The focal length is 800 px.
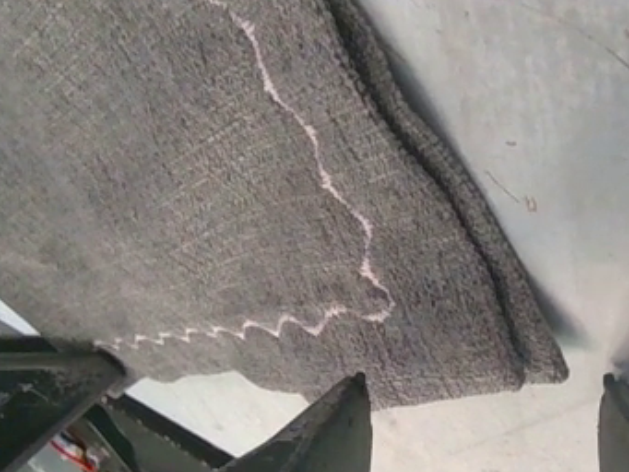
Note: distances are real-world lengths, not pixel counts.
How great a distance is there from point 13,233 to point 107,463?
0.260 meters

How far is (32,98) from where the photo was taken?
215 millimetres

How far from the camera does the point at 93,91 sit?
189mm

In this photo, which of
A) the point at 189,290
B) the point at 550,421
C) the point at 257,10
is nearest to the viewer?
the point at 257,10

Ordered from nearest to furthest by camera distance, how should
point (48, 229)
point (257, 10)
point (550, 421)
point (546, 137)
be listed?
point (546, 137)
point (257, 10)
point (550, 421)
point (48, 229)

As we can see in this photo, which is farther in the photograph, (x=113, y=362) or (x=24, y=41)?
(x=113, y=362)

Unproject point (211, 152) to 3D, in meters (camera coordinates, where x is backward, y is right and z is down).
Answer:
(-0.170, -0.020, -0.017)

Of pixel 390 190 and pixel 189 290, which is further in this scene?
pixel 189 290

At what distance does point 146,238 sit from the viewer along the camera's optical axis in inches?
8.60

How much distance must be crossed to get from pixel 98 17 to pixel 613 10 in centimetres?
10.8

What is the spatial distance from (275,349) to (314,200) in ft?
0.215

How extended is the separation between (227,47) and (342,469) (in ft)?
0.243

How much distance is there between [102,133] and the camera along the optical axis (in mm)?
198

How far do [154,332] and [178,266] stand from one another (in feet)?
0.195

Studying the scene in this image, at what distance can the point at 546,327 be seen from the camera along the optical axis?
0.138 m

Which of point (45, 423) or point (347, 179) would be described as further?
point (45, 423)

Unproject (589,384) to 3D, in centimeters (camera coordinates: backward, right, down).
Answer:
(-14.2, 5.1, 2.8)

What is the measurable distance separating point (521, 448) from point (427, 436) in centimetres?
3.5

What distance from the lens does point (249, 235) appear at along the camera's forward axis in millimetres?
179

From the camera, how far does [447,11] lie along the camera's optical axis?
11.1cm

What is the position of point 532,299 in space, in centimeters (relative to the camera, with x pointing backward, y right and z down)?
(-13.6, 3.8, 1.1)

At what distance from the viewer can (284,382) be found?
21.8 centimetres

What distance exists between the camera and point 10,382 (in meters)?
0.317
